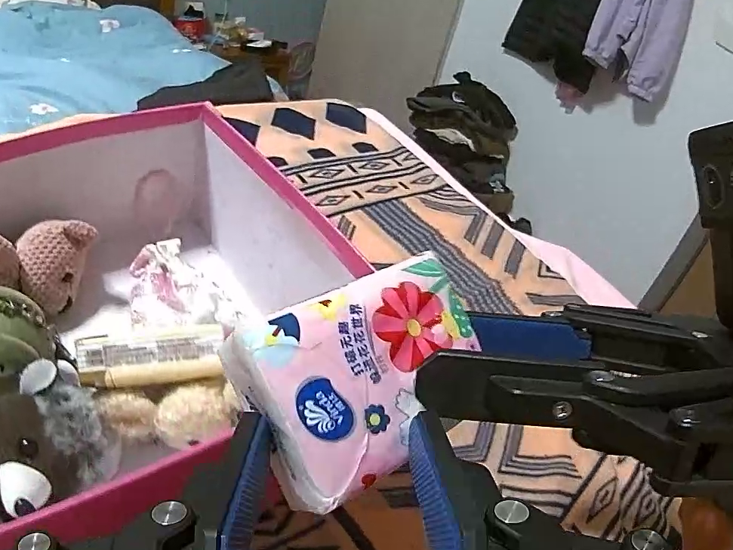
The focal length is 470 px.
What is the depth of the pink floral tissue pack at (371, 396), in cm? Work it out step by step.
Actual size ≈ 4.9 cm
Opposite edges: (323, 297), (403, 461)
Apparent size = √((403 − 323)² + (461 − 297)²) = 182 px
Depth = focal length × actual size / apparent size = 470 × 4.9 / 182 = 12.7 cm
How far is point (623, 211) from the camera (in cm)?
129.1
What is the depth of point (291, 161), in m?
0.469
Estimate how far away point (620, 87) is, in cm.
115.3
